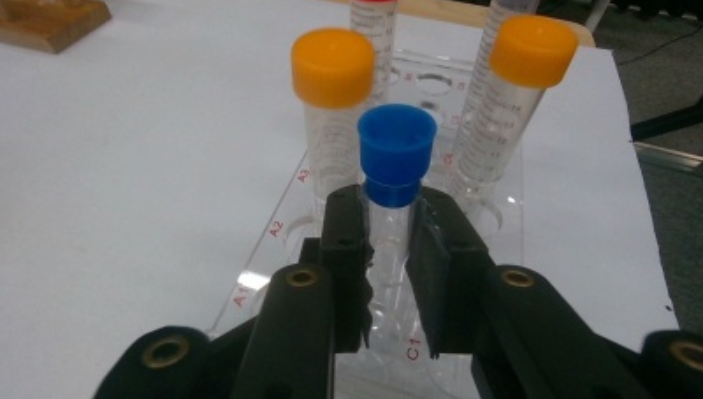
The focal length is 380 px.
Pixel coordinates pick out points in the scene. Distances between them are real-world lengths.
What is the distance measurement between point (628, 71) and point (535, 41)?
1771 mm

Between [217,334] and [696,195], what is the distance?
4.505 ft

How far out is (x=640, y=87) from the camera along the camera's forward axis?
1407 millimetres

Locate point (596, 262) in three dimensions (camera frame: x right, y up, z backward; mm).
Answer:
(127, -33, -198)

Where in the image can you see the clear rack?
(266,252)

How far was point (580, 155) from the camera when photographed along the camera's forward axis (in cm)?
24.9

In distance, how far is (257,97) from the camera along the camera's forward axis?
27.7cm

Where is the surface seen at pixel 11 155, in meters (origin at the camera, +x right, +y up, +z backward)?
(-0.209, 0.027, -0.232)

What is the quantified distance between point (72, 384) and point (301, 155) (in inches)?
6.18

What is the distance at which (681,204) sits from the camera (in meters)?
1.050

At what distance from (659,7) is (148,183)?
229.7 centimetres

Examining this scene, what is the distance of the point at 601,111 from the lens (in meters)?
0.280

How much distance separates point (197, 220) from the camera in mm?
206

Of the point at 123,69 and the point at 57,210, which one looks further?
the point at 123,69

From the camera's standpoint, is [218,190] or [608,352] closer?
[608,352]

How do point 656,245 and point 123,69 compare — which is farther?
point 123,69

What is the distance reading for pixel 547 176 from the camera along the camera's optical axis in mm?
236

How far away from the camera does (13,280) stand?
18.0 centimetres
